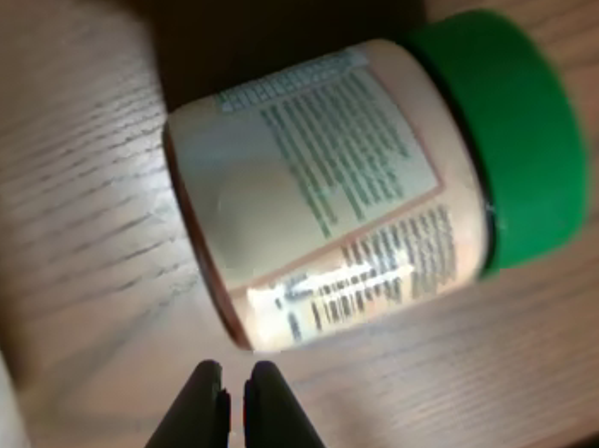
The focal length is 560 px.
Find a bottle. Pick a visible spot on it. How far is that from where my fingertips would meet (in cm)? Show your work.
Where the fingertips would meet: at (224, 390), depth ≈ 9.5 cm
Bottle: at (380, 170), depth ≈ 11.4 cm
Ahead = object depth - fingertip depth = 11.4 - 9.5 = 1.9 cm
Right of the fingertips ≈ 3.2 cm
Down from the fingertips ≈ -3.9 cm
Total distance = √(ahead² + right² + down²) = √(1.9² + 3.2² + (-3.9)²) = 5.4 cm
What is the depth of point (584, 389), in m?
0.26
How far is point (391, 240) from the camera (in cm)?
11.6
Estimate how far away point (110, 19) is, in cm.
15.0
